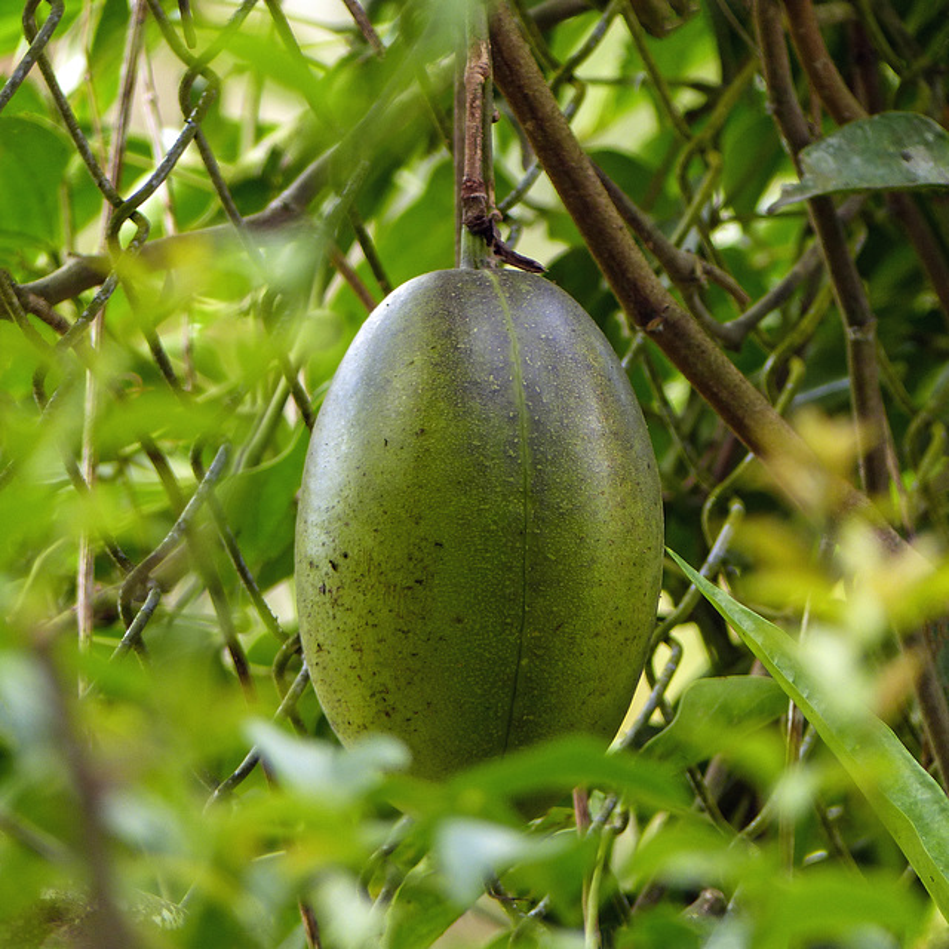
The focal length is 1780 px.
Operator: How far does the sunlit leaf near 716,718 sit from pixel 570,641 in meters?
Robot: I'd say 0.052 m.
Operator: Need depth of the green fruit from the camera. (Unit: meters)
Robot: About 0.329 m.
Operator: Along the viewing direction, how far away is the sunlit leaf near 716,718 in meters?
Robot: I'd estimate 0.368 m.
Operator: What's the distance to pixel 630,589 from the camera position in meters?
Robot: About 0.340 m.
Operator: Is pixel 589,450 more than 0.2 m from where the picture was taken?
Robot: yes
Operator: What's the distance to pixel 595,445 from the camera position in meters?
Robot: It's about 0.343 m away.
Operator: From where this photo was taken, how far away is pixel 570,641 in meters?
Robot: 0.332 m or so.
Operator: What is the true 3D distance from the green fruit near 479,524 to pixel 589,450 in meters?
Robot: 0.028 m or so.
